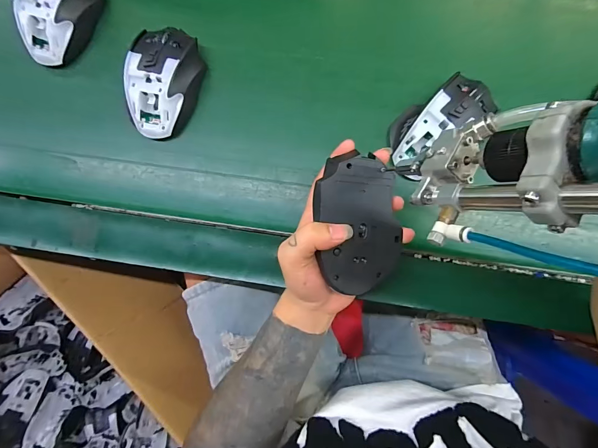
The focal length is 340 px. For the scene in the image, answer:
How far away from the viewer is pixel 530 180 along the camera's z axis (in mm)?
137

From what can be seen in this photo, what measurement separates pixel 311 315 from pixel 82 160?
0.29 metres

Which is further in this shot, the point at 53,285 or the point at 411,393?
the point at 53,285

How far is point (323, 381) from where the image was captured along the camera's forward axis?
0.45 m

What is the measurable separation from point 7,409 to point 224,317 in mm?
463

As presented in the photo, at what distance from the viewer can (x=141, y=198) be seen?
381mm

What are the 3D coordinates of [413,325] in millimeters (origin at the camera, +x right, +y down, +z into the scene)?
(161, 144, 471)

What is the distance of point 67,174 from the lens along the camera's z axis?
368mm

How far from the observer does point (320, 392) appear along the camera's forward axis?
43.9cm

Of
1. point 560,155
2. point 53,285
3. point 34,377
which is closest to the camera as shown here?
point 560,155

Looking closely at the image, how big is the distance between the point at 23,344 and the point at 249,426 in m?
0.52

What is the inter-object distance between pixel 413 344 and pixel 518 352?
0.75 meters

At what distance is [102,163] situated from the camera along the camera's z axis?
14.33 inches

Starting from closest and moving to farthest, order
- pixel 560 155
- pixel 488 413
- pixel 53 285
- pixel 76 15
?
pixel 560 155, pixel 488 413, pixel 76 15, pixel 53 285

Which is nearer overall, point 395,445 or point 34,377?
point 395,445

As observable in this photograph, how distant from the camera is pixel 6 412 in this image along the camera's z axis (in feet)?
1.87

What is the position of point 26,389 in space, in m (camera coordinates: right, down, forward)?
(-0.464, 0.282, 0.582)

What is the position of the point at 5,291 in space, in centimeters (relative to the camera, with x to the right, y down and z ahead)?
(-50.5, 11.7, 58.7)

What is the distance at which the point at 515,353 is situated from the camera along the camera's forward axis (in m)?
0.99

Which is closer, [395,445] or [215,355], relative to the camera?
[395,445]

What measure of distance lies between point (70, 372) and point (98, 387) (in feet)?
0.22

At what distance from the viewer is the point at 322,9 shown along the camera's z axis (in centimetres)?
57.6

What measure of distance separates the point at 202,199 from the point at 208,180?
0.02 metres
